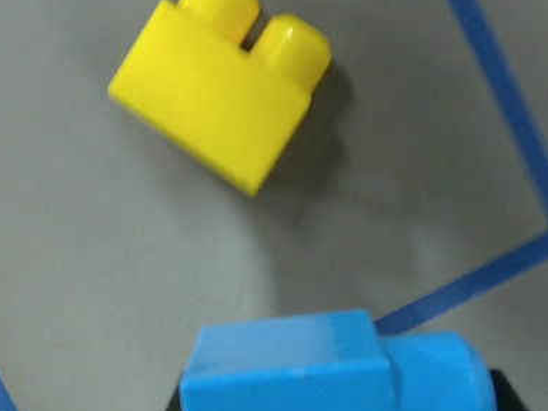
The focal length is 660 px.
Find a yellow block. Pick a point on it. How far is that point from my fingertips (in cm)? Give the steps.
Where the fingertips would meet: pixel (347, 397), depth ≈ 16.0 cm
Yellow block: pixel (230, 103), depth ≈ 23.1 cm
Forward = object depth − fingertip depth = 23.1 − 16.0 = 7.1 cm
Right of the fingertips ≈ -3.5 cm
Down from the fingertips ≈ -7.7 cm
Straight-line distance = √(forward² + right² + down²) = √(7.1² + (-3.5)² + (-7.7)²) = 11.0 cm
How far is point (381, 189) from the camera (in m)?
0.26
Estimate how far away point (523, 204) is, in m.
0.26
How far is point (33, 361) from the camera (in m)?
0.28
